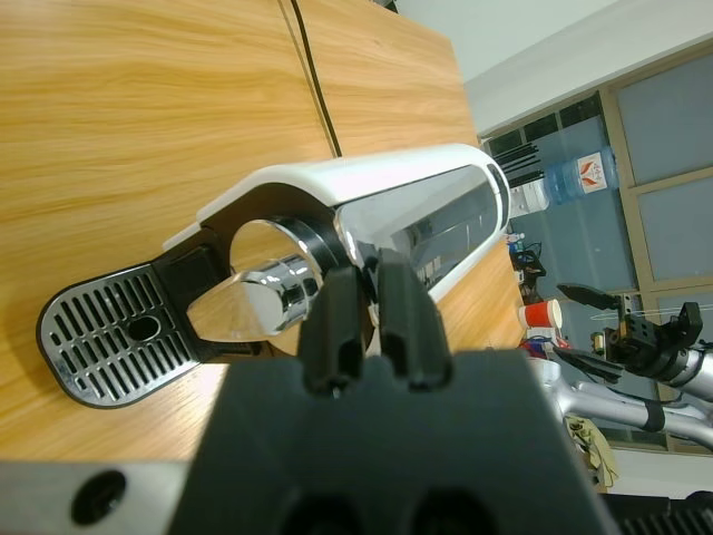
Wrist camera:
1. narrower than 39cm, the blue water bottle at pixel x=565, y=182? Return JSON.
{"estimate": true}
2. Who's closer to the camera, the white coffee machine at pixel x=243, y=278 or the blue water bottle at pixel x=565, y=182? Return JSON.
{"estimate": "white coffee machine"}
